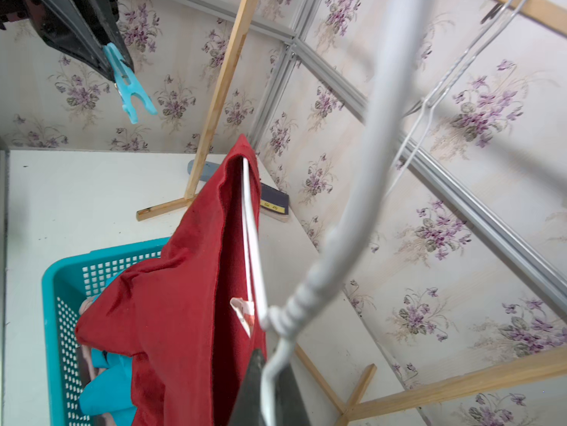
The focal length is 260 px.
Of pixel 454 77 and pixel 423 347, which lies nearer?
pixel 454 77

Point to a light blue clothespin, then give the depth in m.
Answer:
(128, 85), 0.209 m

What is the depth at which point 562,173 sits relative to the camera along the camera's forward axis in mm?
460

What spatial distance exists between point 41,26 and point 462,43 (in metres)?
0.669

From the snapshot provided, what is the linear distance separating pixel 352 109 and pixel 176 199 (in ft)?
1.753

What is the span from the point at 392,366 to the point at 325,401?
0.262 meters

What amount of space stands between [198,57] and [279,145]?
0.366 meters

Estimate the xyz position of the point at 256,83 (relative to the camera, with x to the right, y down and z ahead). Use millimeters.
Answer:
(-97, -405, 871)

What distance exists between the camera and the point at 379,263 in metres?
0.707

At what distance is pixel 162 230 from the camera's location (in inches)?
23.82

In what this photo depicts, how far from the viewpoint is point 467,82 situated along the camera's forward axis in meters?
0.539

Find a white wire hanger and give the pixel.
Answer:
[250, 236]

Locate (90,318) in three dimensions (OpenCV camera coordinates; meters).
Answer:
(-0.265, 0.135, 0.331)

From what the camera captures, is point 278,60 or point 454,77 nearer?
point 454,77

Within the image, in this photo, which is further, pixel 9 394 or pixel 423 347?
pixel 423 347

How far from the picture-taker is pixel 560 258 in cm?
46.7

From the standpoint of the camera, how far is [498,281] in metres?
0.530

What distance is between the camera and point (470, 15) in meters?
0.526

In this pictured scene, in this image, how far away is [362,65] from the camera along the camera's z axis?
2.255ft
